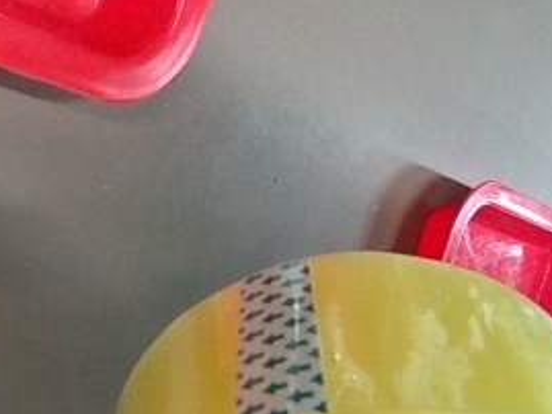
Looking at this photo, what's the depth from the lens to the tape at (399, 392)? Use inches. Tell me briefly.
4.6 inches from the camera.
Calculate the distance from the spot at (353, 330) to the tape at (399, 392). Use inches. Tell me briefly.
0.6 inches
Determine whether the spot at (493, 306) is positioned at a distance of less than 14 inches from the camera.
Yes
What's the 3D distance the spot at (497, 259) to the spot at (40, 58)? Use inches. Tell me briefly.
It comes to 16.9 inches.
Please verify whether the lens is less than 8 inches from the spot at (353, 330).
Yes
